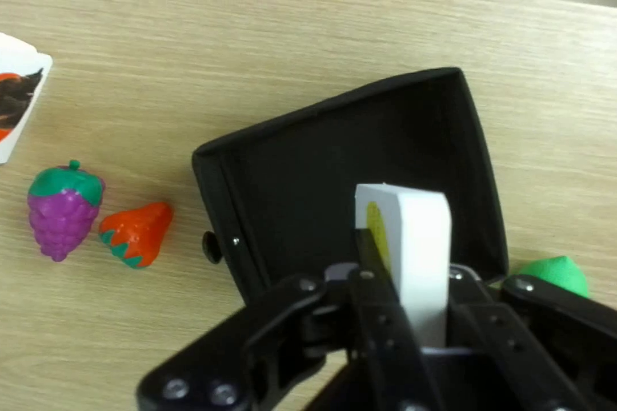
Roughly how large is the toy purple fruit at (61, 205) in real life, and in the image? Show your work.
True size ≈ 6.0 cm
Endpoints: (37, 242), (84, 171)
Apparent size = √((84 − 37)² + (242 − 171)²) = 85 px
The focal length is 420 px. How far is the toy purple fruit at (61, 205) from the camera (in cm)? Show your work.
Depth = focal length × true size / apparent size = 420 × 6.0 / 85 = 29.6 cm
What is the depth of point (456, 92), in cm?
23.8
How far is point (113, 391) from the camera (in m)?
0.37
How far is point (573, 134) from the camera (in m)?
0.31
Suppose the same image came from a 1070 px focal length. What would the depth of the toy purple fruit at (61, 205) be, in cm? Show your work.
Depth = focal length × true size / apparent size = 1070 × 6.0 / 85 = 75.5 cm
